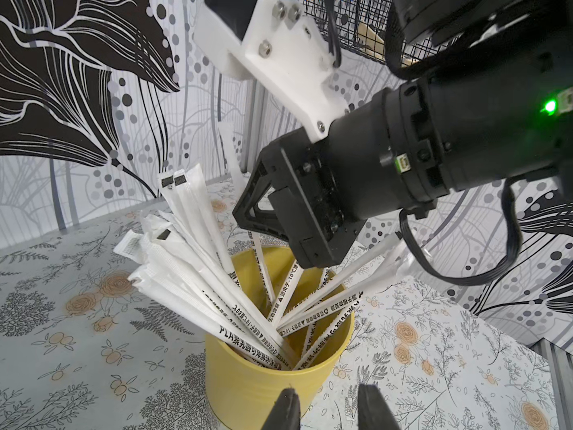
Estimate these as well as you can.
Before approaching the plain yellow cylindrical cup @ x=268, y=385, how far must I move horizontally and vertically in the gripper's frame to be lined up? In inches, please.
Move 1.5 inches to the left and 2.8 inches down.
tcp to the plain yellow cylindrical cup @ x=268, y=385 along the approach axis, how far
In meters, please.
0.059 meters ahead.
